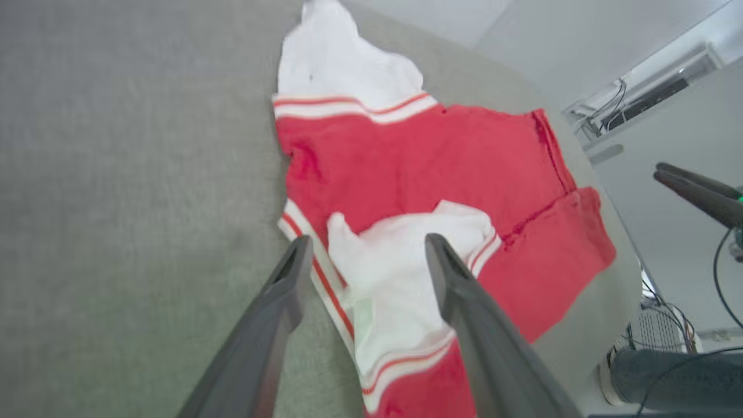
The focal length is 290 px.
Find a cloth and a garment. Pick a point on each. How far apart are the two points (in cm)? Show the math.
Cloth: pixel (378, 257), depth ~ 18.3 cm
Garment: pixel (393, 152), depth ~ 23.7 cm
Gap across the image ~ 7.7 cm
Depth gap = 23.7 - 18.3 = 5.4 cm
Total distance = sqrt(gap across the image**2 + depth gap**2) = sqrt(7.7**2 + 5.4**2) = 9.4 cm
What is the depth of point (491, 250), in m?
0.249
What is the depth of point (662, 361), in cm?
65.2
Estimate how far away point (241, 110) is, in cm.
19.2
